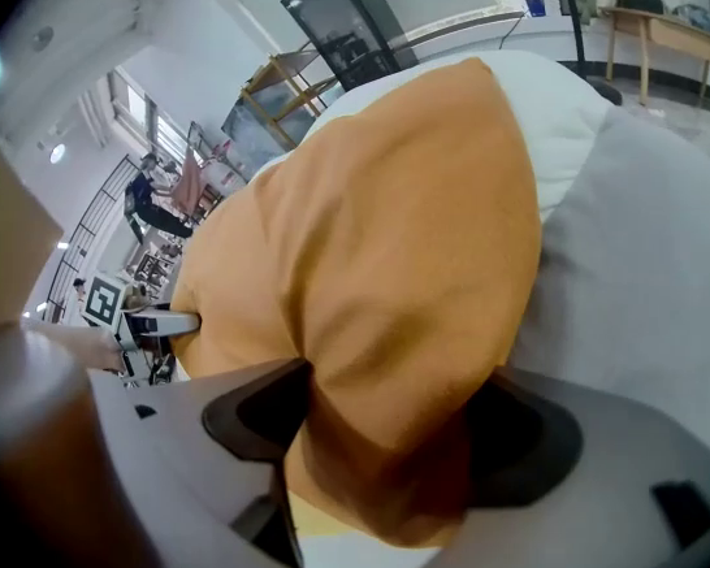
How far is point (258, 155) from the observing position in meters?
1.58

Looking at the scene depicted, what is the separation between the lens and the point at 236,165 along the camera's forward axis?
1.99 m

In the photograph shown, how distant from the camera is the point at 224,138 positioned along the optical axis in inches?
83.63

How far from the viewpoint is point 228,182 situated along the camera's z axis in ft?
6.26

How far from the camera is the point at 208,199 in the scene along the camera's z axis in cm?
289.8

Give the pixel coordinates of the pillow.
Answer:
[390,265]

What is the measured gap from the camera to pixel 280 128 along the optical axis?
836 millimetres
